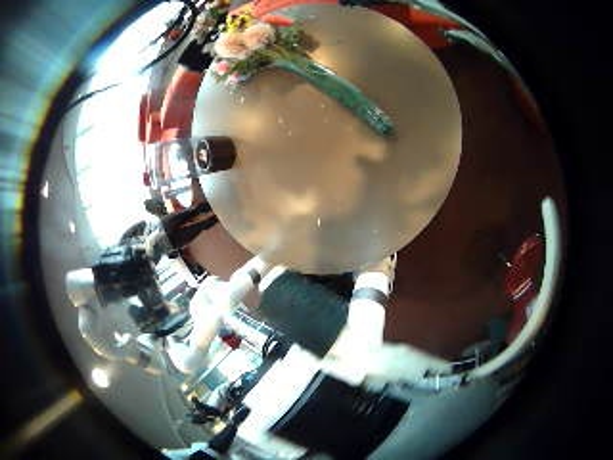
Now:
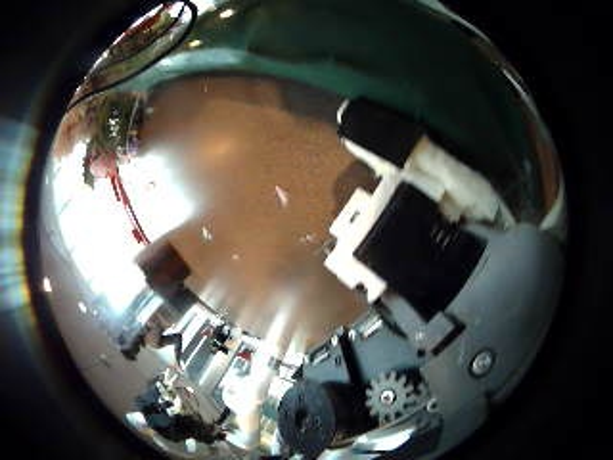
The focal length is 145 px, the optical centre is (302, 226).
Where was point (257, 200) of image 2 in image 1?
[315, 107]
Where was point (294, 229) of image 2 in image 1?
[322, 116]
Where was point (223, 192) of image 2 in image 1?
[303, 104]
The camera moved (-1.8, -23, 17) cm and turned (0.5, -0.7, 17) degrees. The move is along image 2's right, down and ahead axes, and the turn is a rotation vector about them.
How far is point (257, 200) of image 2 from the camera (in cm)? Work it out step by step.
Match in image 1: (315, 107)
Lens distortion: too large to triangulate
Depth by eye ≈ 8.3 cm
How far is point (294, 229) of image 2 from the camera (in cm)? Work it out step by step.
Match in image 1: (322, 116)
Lens distortion: too large to triangulate
Depth by eye ≈ 8.5 cm
